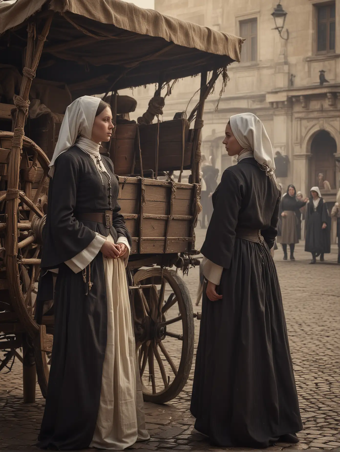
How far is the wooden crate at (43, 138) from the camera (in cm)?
528.5
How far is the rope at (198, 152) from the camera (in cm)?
562.5
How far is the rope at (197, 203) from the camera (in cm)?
525.4
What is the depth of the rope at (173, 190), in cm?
500.0
